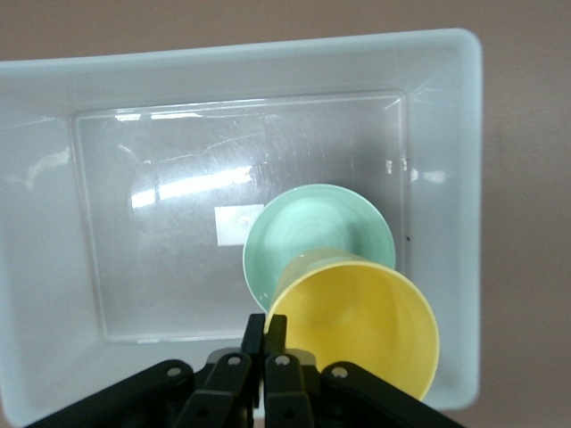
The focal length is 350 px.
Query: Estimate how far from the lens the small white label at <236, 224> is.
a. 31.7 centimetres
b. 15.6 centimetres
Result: a
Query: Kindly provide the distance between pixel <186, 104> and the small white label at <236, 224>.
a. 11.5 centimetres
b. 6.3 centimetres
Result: a
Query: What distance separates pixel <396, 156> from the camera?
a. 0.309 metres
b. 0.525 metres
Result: a
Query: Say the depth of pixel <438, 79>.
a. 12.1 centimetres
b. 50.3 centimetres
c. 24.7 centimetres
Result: c
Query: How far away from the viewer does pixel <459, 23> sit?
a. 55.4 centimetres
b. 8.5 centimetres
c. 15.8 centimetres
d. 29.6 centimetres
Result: d
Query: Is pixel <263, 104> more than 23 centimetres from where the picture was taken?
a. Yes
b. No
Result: a
